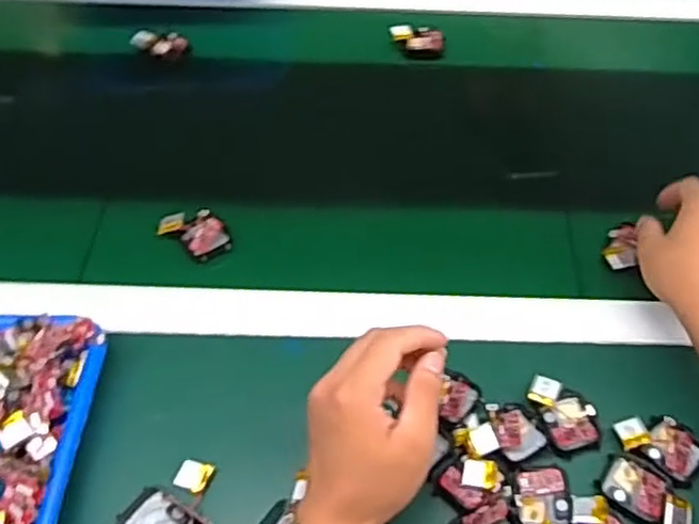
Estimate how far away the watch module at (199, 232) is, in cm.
61.0
